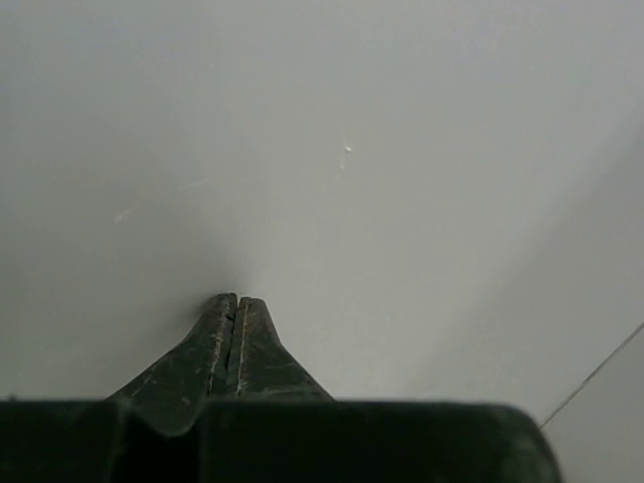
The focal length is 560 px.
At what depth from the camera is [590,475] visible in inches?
23.95

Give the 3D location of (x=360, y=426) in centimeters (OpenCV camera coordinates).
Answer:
(0.2, 1.1, 3.4)

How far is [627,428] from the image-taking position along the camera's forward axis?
22.05 inches

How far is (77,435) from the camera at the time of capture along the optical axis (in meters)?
0.033

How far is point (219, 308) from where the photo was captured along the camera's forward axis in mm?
130

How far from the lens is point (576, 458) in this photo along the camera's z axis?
0.615 metres

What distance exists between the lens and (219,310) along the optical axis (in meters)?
0.130

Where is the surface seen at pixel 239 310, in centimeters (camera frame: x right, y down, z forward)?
(-2.0, 1.7, 13.5)

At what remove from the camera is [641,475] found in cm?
56.4

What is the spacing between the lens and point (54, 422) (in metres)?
0.032

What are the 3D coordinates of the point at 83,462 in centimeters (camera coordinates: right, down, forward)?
(-1.5, 1.4, 3.3)

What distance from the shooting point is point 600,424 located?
579 millimetres
